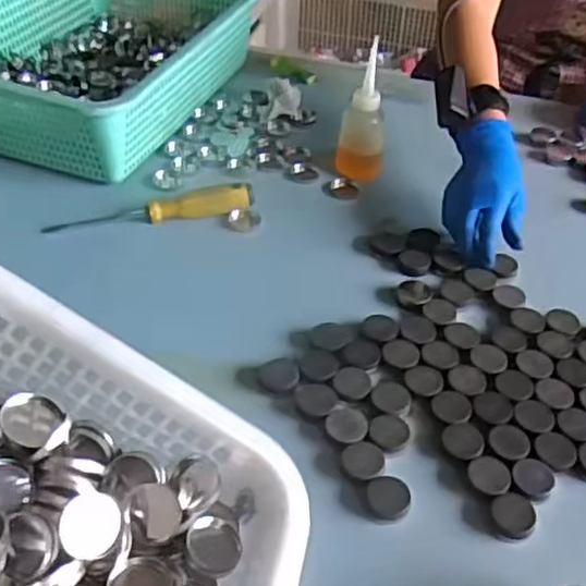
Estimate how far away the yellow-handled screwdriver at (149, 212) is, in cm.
76.2
